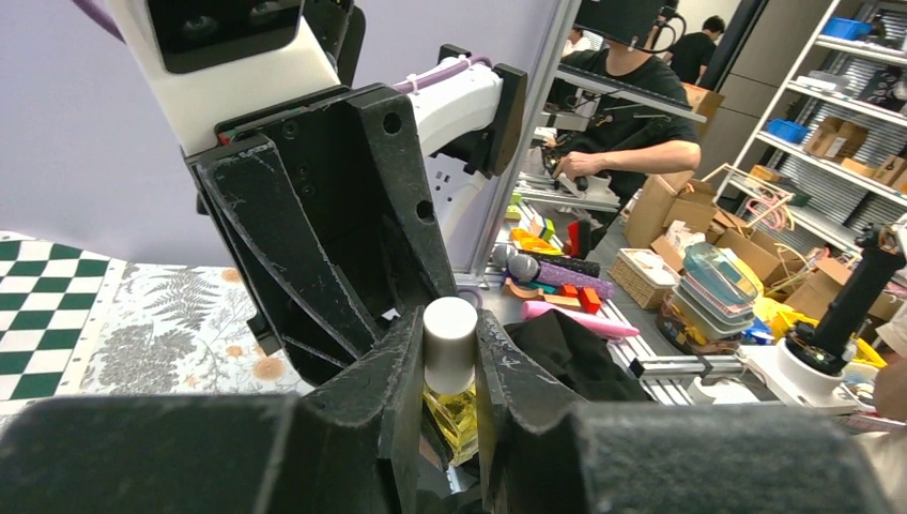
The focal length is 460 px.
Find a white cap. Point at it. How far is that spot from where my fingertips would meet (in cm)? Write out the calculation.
Where the fingertips would meet: at (448, 320), depth ≈ 14.9 cm
White cap: at (451, 316), depth ≈ 13.0 cm
Ahead = object depth - fingertip depth = 13.0 - 14.9 = -1.9 cm
Right of the fingertips ≈ 0.1 cm
Down from the fingertips ≈ -0.3 cm
Straight-line distance = √(ahead² + right² + down²) = √((-1.9)² + 0.1² + (-0.3)²) = 1.9 cm
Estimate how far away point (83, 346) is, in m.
0.57
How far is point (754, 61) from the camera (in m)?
4.13
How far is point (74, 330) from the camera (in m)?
0.58
